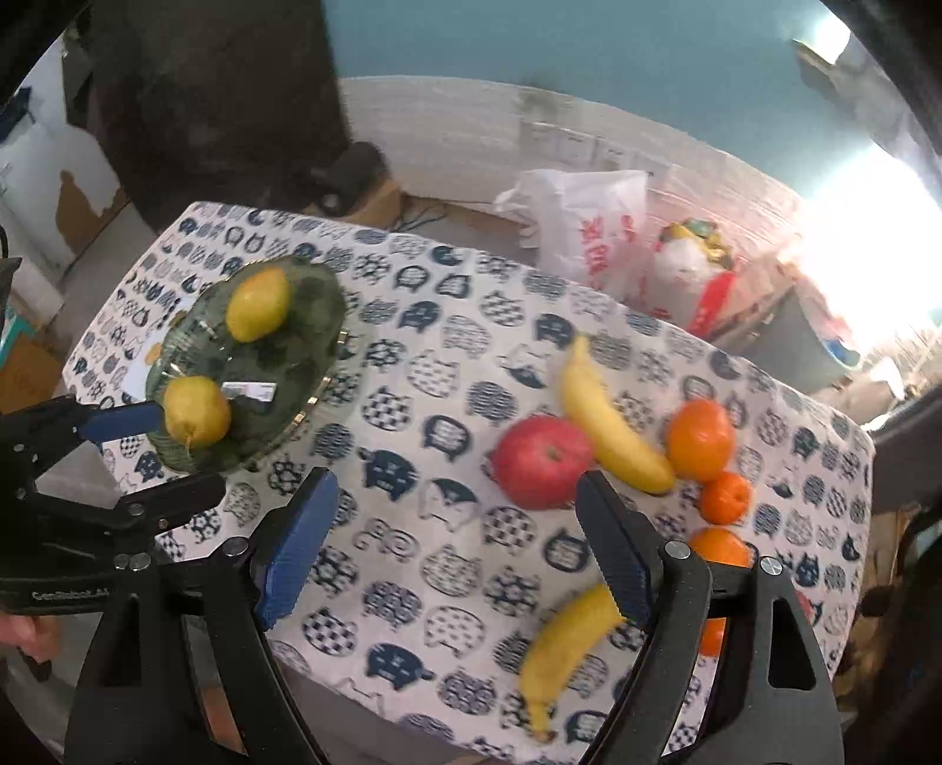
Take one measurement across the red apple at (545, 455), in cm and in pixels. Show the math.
Physical size ~ 6.7 cm
Edges: (515, 504), (568, 420)
Size in the image = sqrt((568 - 515)**2 + (504 - 420)**2) = 99 px
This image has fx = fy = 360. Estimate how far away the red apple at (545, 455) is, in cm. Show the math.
Distance from the camera = focal length * physical size / size in the image = 360 * 6.7 / 99 = 24.4 cm
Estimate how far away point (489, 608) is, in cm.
22.7
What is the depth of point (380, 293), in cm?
36.3
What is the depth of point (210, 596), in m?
0.054
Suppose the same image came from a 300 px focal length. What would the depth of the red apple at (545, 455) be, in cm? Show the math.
Distance from the camera = focal length * physical size / size in the image = 300 * 6.7 / 99 = 20.3 cm
